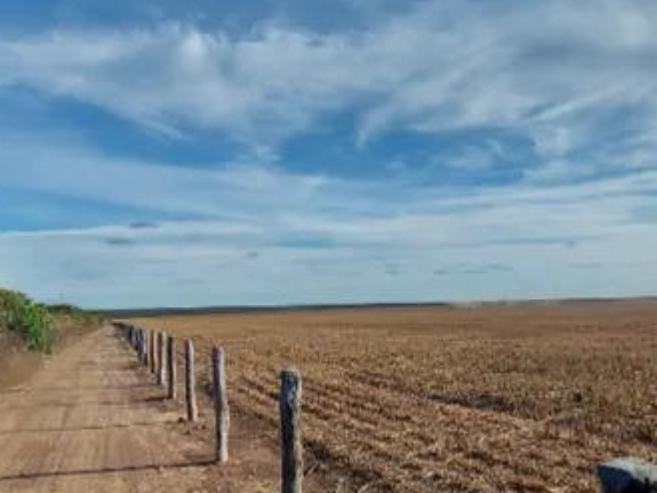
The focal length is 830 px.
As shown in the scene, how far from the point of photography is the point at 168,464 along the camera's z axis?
10833mm

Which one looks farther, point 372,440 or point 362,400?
point 362,400

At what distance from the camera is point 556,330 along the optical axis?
5990cm

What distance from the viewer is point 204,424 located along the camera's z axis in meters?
14.3

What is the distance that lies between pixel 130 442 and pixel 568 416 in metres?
7.29

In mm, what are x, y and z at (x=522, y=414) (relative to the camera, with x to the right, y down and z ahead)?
(3523, 3047, 14745)

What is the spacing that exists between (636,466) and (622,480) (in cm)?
7

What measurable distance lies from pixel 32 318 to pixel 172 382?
1712 centimetres

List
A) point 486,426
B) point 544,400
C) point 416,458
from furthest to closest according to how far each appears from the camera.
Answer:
1. point 544,400
2. point 486,426
3. point 416,458

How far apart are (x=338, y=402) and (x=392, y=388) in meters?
3.08

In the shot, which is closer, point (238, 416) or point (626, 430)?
point (626, 430)

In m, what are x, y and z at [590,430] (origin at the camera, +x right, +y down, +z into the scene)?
(4.09, 2.87, 12.61)

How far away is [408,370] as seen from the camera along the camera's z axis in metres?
24.7

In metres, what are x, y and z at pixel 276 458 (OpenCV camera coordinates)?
(-0.68, 2.86, 11.12)

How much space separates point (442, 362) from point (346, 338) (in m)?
22.4

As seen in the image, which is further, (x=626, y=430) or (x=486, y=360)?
(x=486, y=360)

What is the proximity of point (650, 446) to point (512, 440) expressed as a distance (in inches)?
74.2

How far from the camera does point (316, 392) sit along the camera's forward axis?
19099 mm

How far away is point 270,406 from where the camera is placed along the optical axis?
1648 centimetres

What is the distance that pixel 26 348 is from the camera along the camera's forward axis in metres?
31.5

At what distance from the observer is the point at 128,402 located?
18.0 meters

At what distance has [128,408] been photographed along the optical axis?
16893 mm

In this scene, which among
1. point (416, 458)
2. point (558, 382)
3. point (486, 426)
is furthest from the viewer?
point (558, 382)
